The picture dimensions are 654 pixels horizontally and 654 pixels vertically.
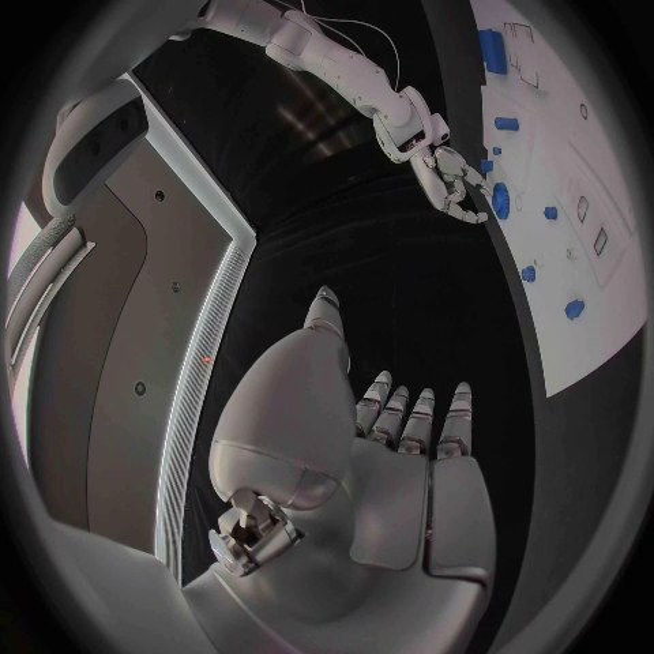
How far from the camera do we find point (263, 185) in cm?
122.7

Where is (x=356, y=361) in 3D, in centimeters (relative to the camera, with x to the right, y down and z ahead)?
(10.4, 10.3, 69.9)

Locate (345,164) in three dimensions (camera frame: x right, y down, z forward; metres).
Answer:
(0.109, -0.884, 1.056)

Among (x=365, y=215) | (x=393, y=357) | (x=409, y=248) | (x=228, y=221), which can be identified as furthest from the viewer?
(x=228, y=221)

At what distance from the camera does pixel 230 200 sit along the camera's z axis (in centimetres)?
128.9

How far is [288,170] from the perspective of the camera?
113.2 cm

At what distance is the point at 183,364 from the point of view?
3.334ft

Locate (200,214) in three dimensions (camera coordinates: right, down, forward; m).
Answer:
(-0.982, -0.696, 1.114)

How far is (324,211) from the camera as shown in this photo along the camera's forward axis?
1181 mm

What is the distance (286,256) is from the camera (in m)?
1.18

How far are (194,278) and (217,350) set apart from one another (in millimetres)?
453

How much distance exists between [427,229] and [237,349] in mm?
1200

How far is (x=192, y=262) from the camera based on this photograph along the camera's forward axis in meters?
1.09

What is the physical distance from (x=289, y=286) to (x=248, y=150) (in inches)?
35.50

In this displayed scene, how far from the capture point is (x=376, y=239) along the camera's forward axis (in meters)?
0.88

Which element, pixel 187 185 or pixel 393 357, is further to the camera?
pixel 187 185

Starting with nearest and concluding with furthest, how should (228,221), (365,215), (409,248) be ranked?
(409,248) → (365,215) → (228,221)

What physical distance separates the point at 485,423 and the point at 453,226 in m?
0.68

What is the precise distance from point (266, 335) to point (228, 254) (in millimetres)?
747

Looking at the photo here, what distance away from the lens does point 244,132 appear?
930 millimetres

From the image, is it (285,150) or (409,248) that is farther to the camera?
(285,150)

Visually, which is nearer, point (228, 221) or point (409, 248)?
point (409, 248)

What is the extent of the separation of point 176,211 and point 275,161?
783 millimetres
